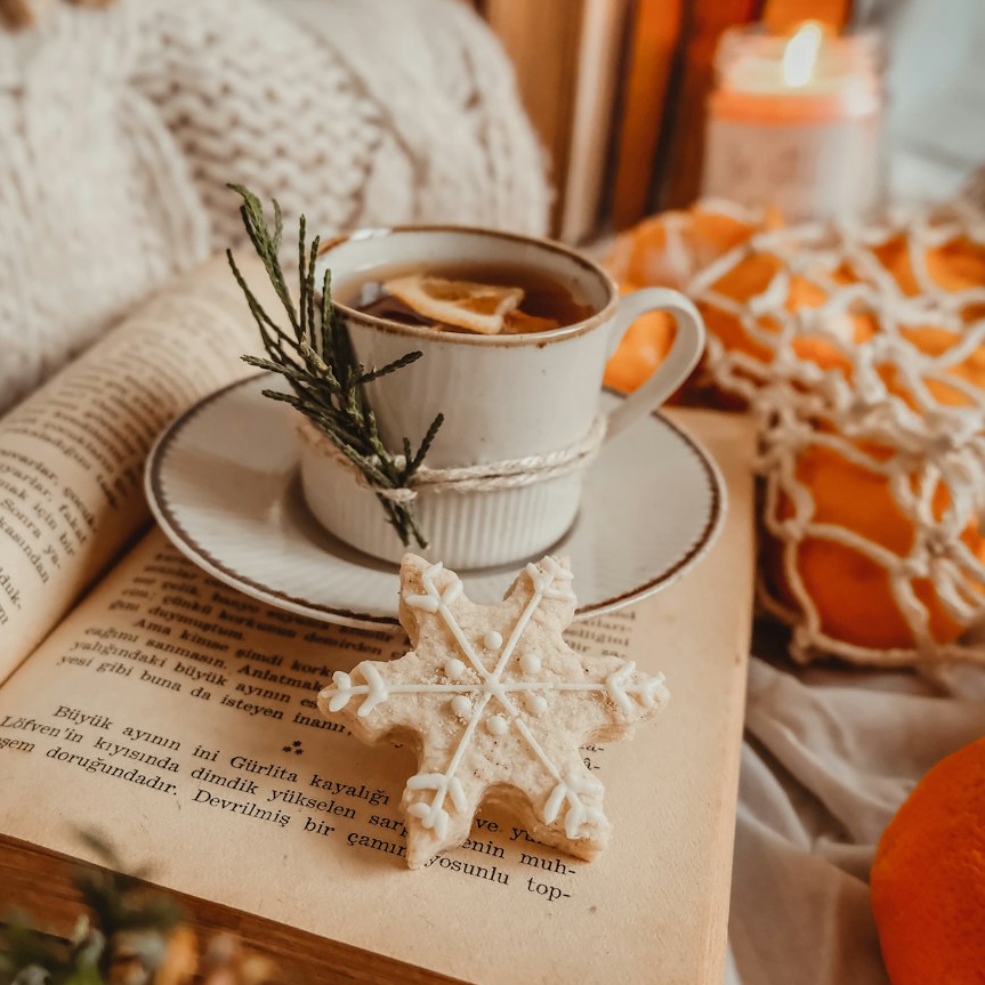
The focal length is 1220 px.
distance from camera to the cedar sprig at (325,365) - 242 millimeters.
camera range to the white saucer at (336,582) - 250 millimeters.
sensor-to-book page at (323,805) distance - 220 millimeters.
